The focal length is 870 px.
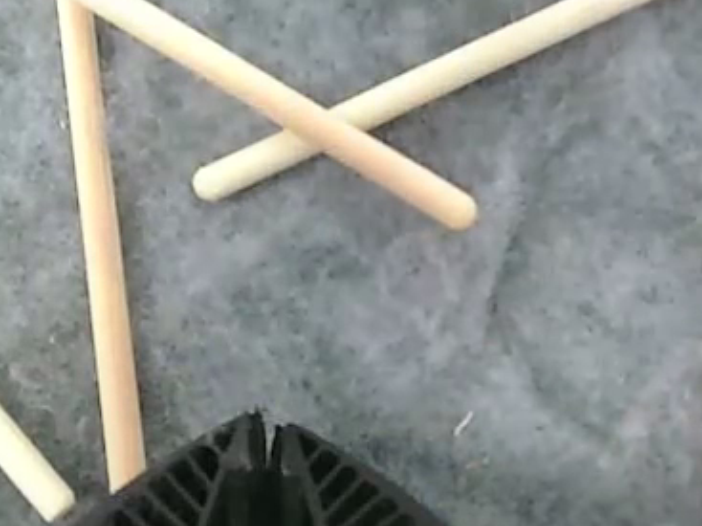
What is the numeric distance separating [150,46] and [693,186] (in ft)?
0.299

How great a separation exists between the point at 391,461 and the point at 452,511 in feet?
0.039

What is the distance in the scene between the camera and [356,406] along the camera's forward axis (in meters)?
0.135

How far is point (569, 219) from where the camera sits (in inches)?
5.51

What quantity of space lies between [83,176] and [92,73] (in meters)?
0.018

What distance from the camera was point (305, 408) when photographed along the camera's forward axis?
5.34 inches

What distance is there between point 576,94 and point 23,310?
9.6 centimetres

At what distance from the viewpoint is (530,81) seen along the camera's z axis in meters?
0.144

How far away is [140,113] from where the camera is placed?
0.476 ft

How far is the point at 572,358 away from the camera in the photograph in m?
0.136

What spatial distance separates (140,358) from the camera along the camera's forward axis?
0.450 feet

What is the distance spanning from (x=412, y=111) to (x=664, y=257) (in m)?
0.046

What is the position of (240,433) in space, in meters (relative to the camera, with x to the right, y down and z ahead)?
(-0.015, 0.024, 0.119)

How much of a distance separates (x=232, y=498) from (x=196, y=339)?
3.4cm

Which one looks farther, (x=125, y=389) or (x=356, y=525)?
(x=125, y=389)

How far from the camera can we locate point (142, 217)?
0.142m

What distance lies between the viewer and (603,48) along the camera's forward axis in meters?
0.145

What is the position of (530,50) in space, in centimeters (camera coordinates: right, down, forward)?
(2.9, -3.4, 14.4)

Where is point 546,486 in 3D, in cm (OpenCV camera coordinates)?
(3.0, 3.4, 13.2)
